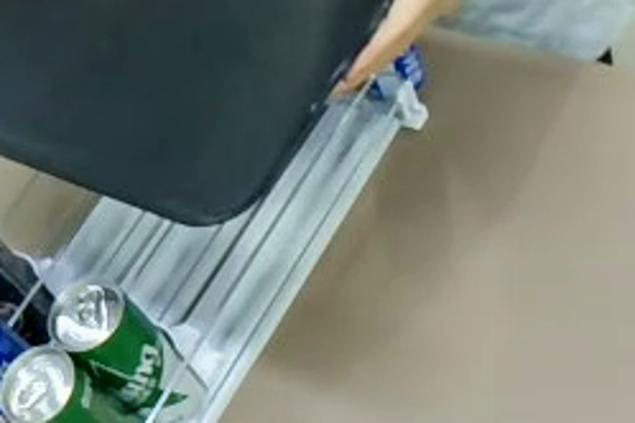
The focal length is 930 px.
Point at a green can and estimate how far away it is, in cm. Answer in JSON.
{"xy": [95, 322], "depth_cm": 53.8}
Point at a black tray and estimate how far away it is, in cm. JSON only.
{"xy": [169, 19], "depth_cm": 61.0}
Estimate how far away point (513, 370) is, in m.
0.598
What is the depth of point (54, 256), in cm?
77.2
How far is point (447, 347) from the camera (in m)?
0.623
